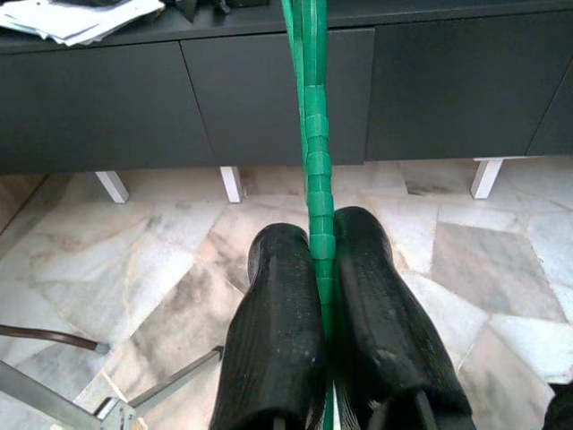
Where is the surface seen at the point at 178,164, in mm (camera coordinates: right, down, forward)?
(-284, -134, 941)

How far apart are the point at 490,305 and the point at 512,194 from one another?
15.40 inches

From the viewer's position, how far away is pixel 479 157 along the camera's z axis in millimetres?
859

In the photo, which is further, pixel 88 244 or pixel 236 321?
pixel 88 244

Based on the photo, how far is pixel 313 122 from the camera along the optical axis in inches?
3.48

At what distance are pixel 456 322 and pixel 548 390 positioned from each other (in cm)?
19.9

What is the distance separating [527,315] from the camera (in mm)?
827

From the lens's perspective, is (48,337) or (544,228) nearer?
(48,337)

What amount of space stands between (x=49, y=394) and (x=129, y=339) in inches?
20.65

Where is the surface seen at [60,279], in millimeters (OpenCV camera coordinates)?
(-637, 173, 1017)

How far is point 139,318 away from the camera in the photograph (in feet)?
2.997

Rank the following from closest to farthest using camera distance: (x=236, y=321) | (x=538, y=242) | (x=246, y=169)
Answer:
(x=236, y=321)
(x=538, y=242)
(x=246, y=169)

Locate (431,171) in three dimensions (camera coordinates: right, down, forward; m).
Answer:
(0.448, -0.143, 1.159)

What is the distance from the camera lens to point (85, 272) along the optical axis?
1024mm

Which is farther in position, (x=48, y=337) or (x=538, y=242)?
(x=538, y=242)

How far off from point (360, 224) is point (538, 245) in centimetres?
107.1

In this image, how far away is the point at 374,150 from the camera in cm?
86.3

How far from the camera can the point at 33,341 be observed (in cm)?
89.4

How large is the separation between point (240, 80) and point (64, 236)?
775mm

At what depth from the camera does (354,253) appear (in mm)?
74

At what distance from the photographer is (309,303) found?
0.065 metres

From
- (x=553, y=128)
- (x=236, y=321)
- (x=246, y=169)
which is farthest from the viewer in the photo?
(x=246, y=169)

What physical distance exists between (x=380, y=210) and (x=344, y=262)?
103.6cm
